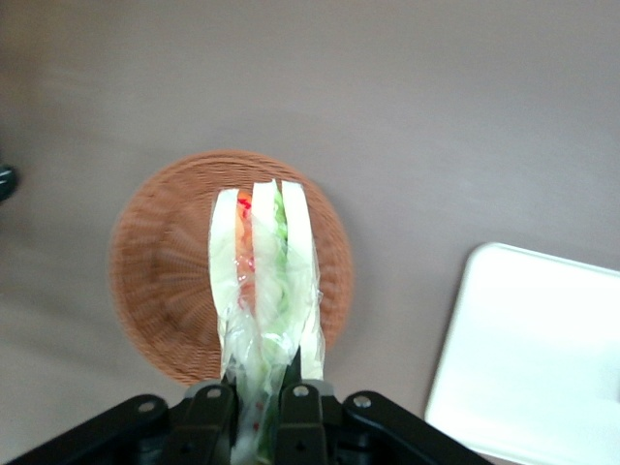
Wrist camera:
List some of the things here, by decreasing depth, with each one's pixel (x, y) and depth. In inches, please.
1. black plastic object: [9, 177]; 19.7 in
2. brown wicker basket: [161, 289]; 19.4 in
3. white plastic tray: [528, 372]; 18.6 in

